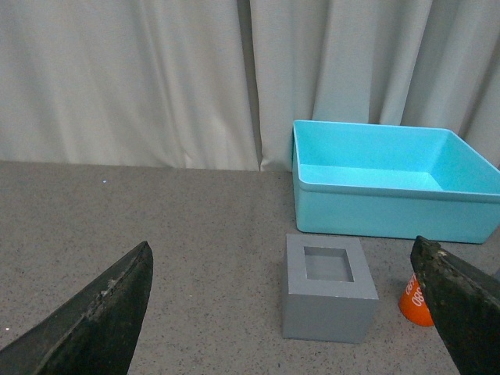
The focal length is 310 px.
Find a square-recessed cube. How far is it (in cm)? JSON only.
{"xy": [330, 297], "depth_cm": 31.2}
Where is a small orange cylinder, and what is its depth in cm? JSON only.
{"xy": [412, 293], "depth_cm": 36.8}
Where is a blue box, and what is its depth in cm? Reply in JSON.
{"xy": [369, 180], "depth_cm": 64.1}
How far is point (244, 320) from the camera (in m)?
0.37
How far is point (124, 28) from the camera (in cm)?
53.3
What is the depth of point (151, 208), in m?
0.56
